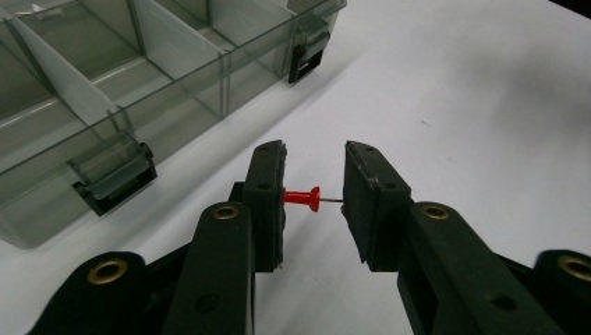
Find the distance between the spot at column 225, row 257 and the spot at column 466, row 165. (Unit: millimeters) 166 millimeters.
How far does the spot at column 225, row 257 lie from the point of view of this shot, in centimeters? 5.5 centimeters.
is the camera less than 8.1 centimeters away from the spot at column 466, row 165 No.
